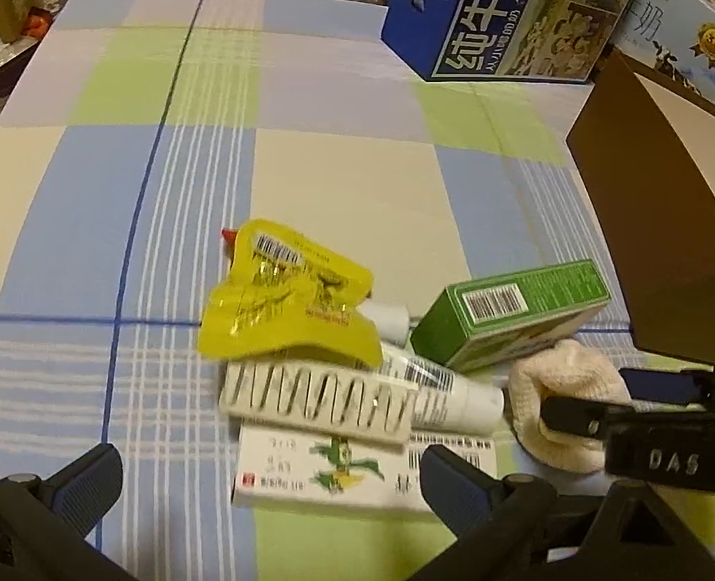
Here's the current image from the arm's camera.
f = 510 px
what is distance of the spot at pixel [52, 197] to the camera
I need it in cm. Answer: 28.9 centimetres
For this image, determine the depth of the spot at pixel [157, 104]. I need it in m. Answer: 0.365 metres
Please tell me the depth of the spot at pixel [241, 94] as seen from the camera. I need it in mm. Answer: 395 millimetres
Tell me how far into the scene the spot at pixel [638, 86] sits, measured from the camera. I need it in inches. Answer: 14.3 inches
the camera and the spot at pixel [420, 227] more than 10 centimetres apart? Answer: Yes
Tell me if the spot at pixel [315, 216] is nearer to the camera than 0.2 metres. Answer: No
